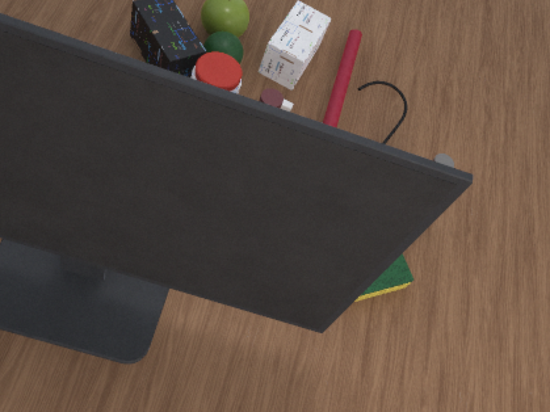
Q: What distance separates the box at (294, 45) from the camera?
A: 1023 mm
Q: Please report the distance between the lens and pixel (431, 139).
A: 1100 mm
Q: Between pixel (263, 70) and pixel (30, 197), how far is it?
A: 519 mm
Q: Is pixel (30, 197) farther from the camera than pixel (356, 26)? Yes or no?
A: No
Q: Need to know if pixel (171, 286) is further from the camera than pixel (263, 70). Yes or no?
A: No
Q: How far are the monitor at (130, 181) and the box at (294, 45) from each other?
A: 525 mm
